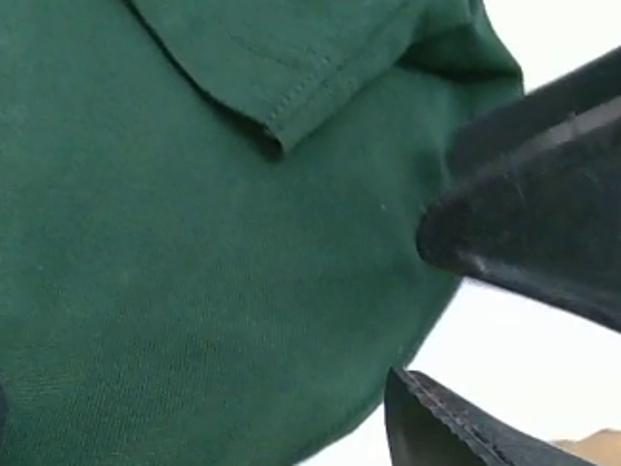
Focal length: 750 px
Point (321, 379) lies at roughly 20.1 cm from the camera.
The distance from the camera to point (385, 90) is 24.0 cm.
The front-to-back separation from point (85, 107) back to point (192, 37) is 2.6 cm.
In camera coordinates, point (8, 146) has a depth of 15.3 cm.
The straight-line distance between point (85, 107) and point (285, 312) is 7.2 cm.
